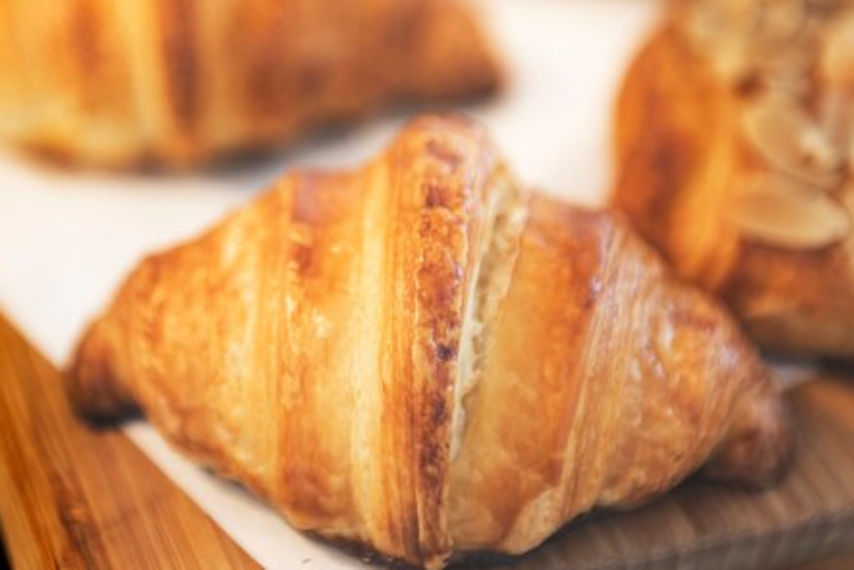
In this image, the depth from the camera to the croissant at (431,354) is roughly 33.2 cm.
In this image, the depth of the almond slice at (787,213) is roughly 38.7 cm.
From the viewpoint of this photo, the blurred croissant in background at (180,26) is 44.8 cm away.
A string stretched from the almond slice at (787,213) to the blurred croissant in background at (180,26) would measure 14.7 cm.
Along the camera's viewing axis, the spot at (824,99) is 40.1 cm out.
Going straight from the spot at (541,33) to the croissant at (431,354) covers 18.8 cm.
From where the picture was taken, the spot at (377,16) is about 47.2 cm away.
